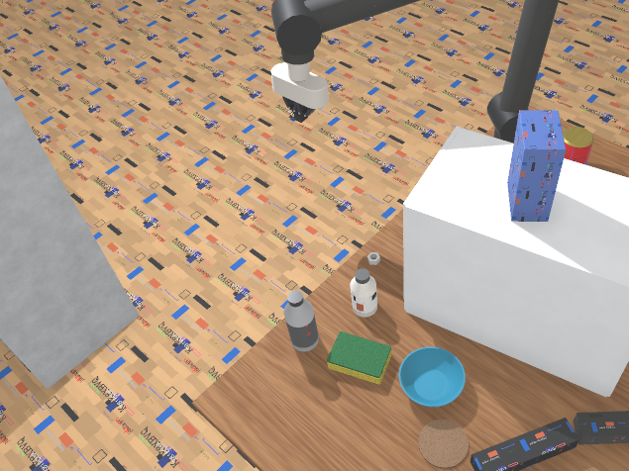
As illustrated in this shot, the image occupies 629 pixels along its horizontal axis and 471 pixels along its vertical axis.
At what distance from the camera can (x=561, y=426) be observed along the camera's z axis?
1129 mm

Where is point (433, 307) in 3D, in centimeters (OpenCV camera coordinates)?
(24.2, 14.6, 129.6)

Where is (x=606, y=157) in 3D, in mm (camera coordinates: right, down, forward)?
(742, -198, 1595)

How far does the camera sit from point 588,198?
3.549 ft

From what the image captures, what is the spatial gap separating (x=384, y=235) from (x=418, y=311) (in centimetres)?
24.2

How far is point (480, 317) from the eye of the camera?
48.40 inches

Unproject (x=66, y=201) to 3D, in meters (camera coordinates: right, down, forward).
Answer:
(-0.692, -0.096, 1.847)

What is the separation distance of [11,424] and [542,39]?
1.914m

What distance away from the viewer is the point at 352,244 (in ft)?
7.914

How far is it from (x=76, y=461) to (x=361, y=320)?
3.739 feet

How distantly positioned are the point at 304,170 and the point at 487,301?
1.612 metres

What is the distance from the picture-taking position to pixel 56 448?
79.56 inches

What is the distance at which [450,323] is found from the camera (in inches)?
51.33

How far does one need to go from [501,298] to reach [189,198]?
175.8cm

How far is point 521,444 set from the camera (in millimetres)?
1117

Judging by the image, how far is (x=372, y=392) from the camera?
1256mm

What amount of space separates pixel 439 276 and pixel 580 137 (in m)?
0.581

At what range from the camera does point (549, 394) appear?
1.210 meters
